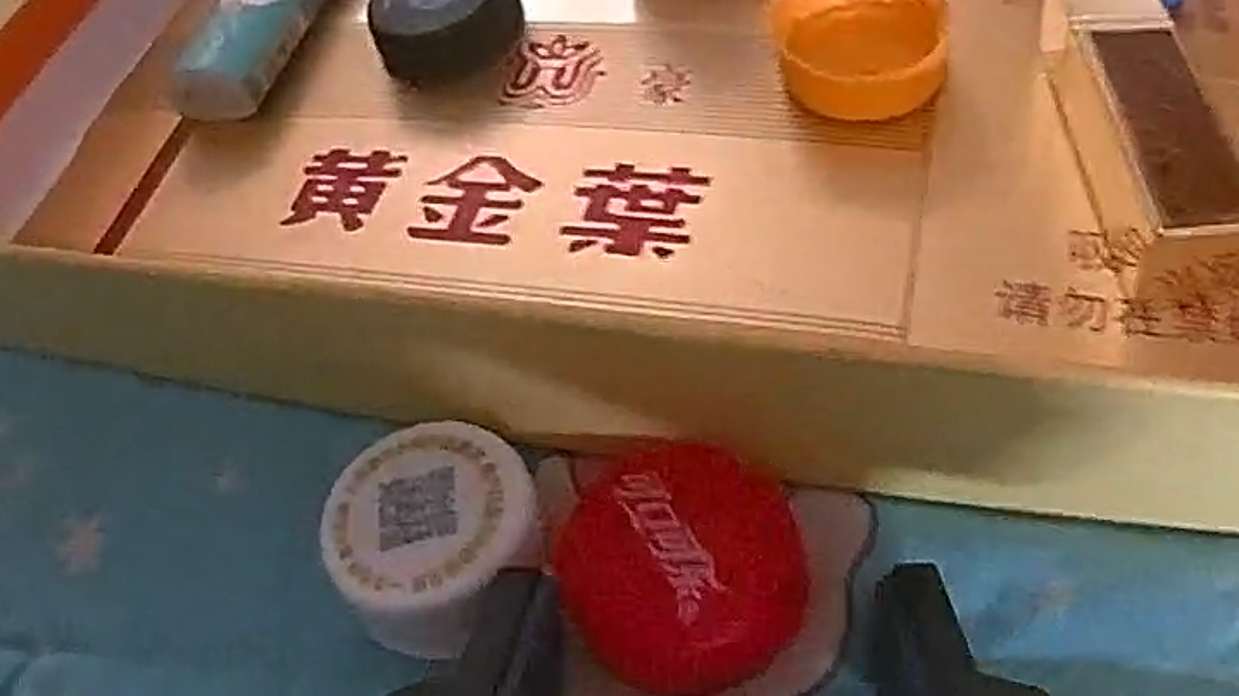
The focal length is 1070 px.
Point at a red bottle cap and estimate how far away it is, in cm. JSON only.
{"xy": [682, 575], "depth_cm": 11.9}
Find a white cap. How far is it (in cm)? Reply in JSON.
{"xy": [433, 513], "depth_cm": 12.8}
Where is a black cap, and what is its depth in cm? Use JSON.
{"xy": [444, 14], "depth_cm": 18.9}
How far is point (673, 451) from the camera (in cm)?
13.2
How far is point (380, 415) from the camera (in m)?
0.149
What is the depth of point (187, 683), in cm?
12.9
